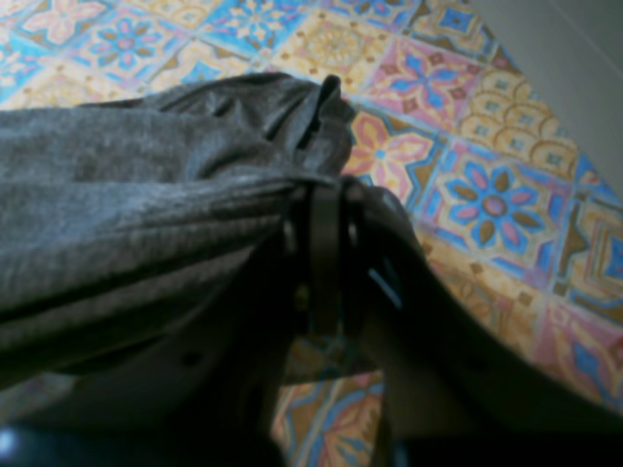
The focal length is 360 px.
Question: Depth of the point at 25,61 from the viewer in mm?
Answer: 338 mm

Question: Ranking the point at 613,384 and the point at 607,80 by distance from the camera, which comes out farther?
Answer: the point at 607,80

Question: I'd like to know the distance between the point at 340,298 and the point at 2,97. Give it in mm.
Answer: 379 mm

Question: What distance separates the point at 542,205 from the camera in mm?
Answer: 243 mm

